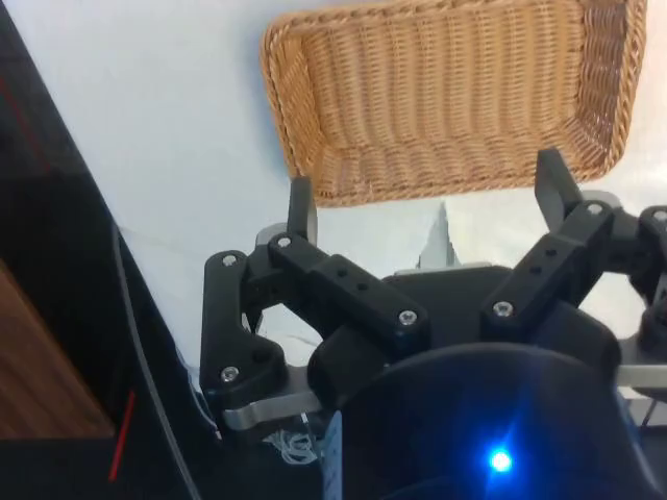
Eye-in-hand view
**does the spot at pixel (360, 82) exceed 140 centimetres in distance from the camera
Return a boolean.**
false

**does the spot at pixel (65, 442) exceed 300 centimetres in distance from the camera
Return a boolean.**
false

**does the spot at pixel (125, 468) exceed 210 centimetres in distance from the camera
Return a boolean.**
false

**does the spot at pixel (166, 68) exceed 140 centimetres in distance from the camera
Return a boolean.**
false

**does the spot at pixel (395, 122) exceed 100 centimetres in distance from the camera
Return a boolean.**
false

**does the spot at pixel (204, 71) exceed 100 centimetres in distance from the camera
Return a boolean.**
false

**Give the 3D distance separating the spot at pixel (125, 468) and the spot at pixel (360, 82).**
88.9 centimetres

